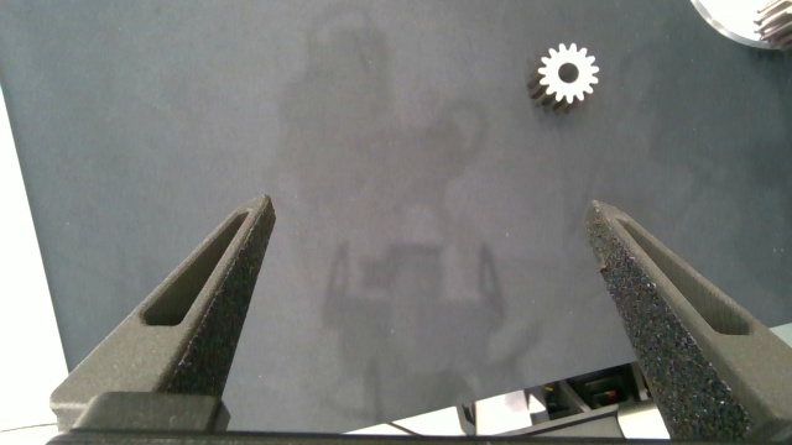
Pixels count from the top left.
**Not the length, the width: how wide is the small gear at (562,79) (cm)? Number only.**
3.9

